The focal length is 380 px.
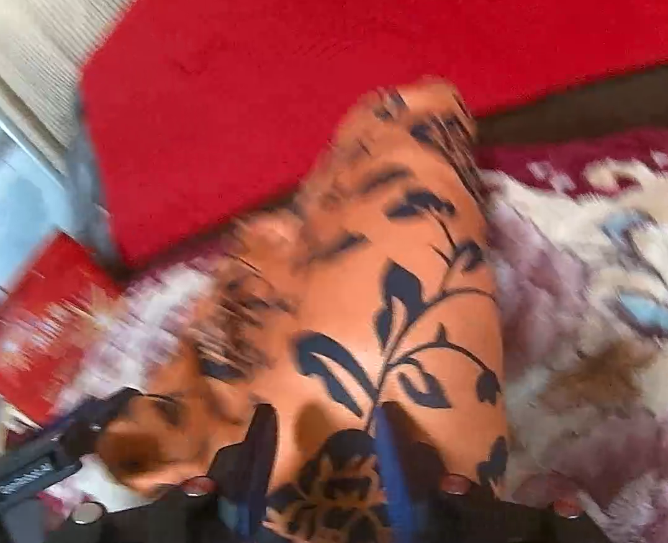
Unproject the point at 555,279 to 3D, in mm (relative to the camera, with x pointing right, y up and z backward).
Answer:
(116, -2, -176)

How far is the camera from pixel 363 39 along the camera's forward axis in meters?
0.34

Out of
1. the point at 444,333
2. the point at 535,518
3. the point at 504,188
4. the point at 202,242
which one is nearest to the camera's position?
the point at 535,518

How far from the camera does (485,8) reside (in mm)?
268

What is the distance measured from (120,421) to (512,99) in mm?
381

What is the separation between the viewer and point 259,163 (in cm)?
45.7

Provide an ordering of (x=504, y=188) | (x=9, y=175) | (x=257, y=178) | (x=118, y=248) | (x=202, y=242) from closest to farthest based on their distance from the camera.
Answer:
(x=504, y=188) → (x=257, y=178) → (x=202, y=242) → (x=118, y=248) → (x=9, y=175)

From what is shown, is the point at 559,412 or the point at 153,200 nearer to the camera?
the point at 559,412

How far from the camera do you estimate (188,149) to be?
20.31 inches

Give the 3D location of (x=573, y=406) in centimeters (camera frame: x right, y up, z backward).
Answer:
(9.9, -5.2, -12.6)

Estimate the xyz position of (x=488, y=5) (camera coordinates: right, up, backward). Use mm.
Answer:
(140, 248, -266)

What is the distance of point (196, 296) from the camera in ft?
1.33

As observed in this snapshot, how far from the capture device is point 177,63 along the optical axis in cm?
49.1

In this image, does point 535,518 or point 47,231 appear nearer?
point 535,518

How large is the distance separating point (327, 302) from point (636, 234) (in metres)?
0.17

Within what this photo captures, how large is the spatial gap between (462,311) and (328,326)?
0.05 meters

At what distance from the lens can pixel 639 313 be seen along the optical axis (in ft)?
0.43

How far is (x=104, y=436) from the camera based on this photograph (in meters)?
0.17

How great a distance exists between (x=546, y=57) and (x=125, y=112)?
2.161 ft

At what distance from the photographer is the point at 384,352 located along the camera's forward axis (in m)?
0.12

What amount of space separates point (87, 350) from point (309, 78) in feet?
1.82

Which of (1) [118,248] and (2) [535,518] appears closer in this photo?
(2) [535,518]

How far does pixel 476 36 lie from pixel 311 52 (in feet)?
0.60
